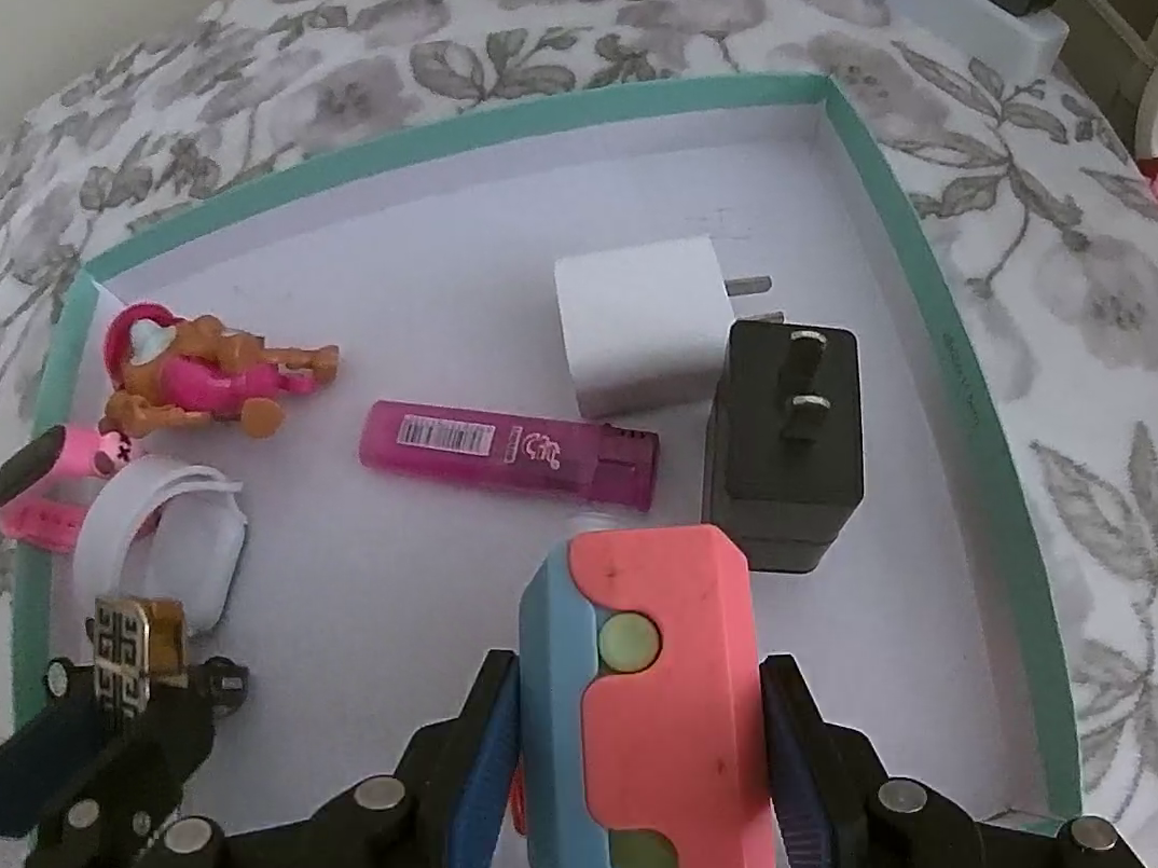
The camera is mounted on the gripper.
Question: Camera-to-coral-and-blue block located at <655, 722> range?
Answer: 4.0 in

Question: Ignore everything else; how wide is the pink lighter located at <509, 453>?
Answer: 0.8 in

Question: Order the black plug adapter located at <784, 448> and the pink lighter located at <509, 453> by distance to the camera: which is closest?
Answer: the black plug adapter

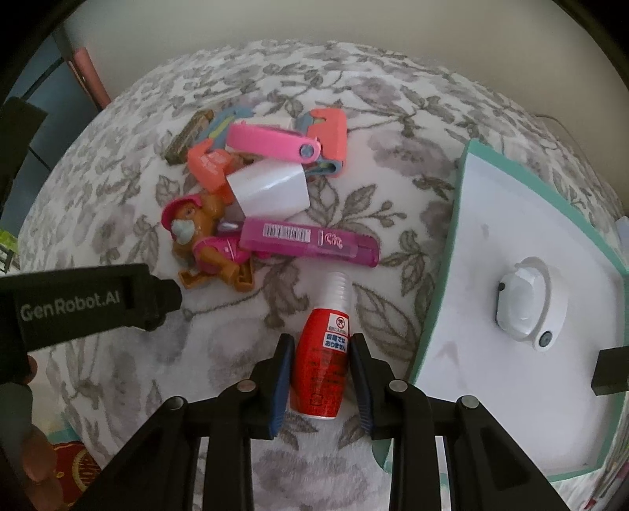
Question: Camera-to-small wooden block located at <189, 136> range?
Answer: 7.3 in

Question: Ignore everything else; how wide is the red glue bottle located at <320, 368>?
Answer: 0.9 in

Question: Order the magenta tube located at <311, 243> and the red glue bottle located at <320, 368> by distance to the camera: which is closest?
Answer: the red glue bottle

